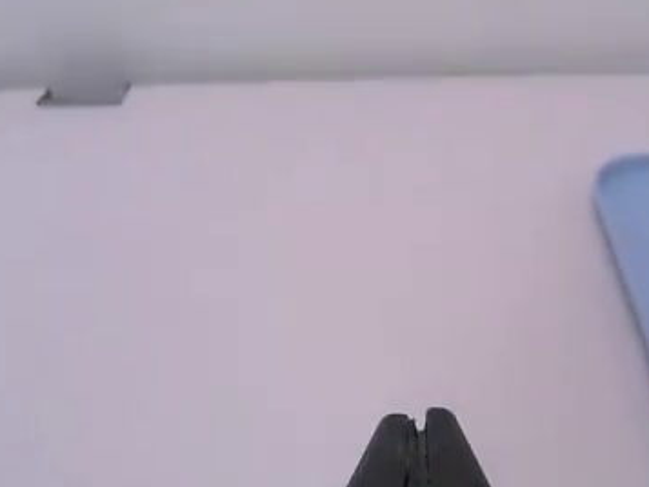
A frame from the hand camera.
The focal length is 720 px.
Of the pair the spot at pixel (573,148) and the spot at pixel (186,400), the one farther out is the spot at pixel (573,148).
Between the spot at pixel (517,455) and the spot at pixel (393,308), the one that comes first in depth is the spot at pixel (517,455).
The depth of the spot at pixel (549,84) is 52.7cm.
The vector from the spot at pixel (186,400) to the spot at pixel (609,447) has a length of 18.5cm.
As the crow flies, the spot at pixel (573,148) to the spot at pixel (517,455) is 23.8cm.
The distance between the camera and the spot at pixel (609,447) comes out to 29.0cm.
The range from the camera to the spot at pixel (455,322) is 35.2cm.
